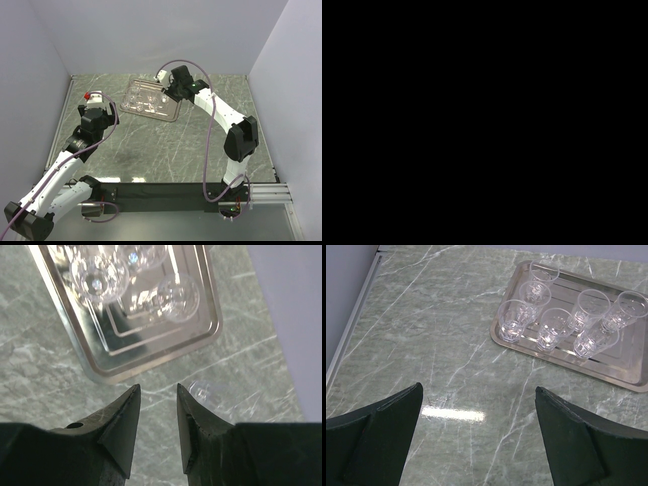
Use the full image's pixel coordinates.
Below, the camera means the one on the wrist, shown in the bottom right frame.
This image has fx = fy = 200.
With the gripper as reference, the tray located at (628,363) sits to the right.
